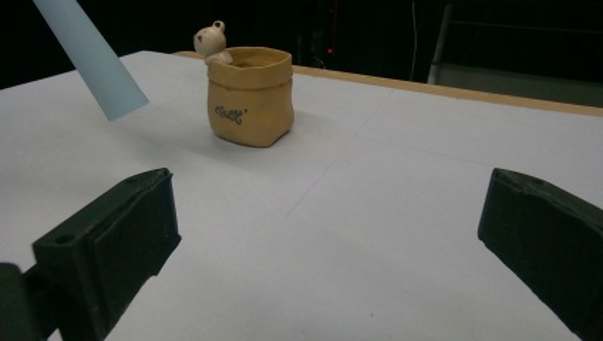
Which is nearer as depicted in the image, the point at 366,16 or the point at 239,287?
the point at 239,287

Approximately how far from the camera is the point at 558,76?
134.5 centimetres

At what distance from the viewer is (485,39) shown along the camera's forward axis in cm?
142.0

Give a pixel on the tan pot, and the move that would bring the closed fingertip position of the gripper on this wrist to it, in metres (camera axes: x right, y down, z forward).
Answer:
(251,97), offset (-0.052, -0.069, 0.153)

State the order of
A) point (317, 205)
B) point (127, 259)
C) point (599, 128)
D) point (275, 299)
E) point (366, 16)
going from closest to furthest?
point (127, 259) < point (275, 299) < point (317, 205) < point (599, 128) < point (366, 16)

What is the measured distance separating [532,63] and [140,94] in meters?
1.685

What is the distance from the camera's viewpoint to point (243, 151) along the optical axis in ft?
0.954

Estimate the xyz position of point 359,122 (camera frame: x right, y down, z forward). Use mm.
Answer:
(63, -51, 334)

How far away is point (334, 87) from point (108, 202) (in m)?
0.392

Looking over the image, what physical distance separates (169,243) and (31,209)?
0.219 meters

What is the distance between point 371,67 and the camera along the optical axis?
173.5 cm

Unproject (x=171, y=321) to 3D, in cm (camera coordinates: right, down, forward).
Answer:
(-6.5, 7.6, 15.4)

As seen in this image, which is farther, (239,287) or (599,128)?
(599,128)

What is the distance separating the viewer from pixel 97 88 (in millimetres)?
209

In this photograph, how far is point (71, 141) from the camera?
12.40 inches

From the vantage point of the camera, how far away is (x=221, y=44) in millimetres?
264

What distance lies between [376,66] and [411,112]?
1480mm

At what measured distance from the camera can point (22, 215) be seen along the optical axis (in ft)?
0.734
